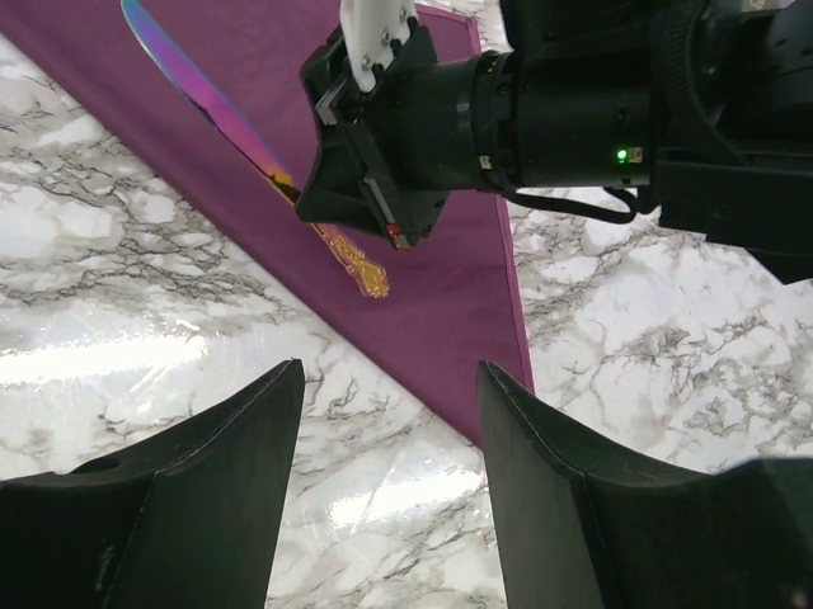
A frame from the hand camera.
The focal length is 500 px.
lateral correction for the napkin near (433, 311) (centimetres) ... 2.7 to the right
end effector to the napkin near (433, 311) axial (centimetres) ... 18.9
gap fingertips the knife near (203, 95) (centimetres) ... 21.2
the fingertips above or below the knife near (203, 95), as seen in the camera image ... below
